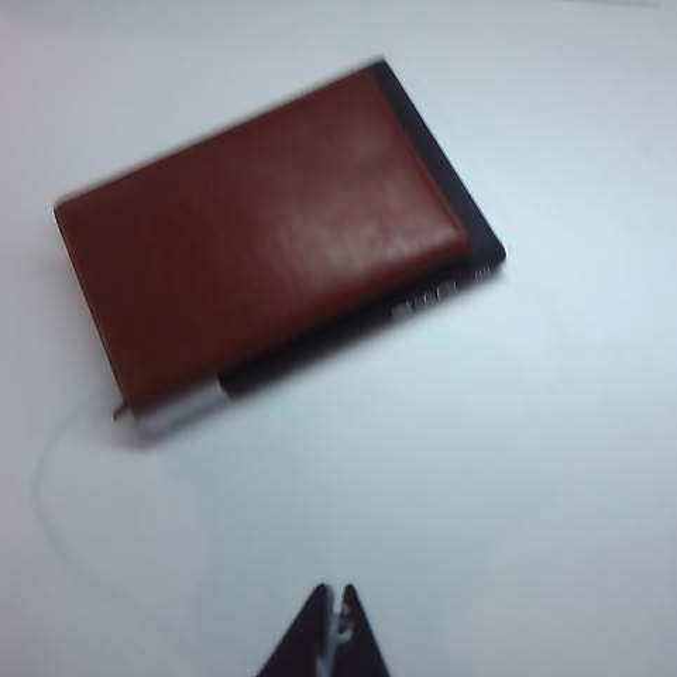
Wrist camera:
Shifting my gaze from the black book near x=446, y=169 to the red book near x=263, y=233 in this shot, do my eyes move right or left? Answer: Left.
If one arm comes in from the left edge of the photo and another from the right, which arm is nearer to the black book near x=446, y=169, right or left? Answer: Right.
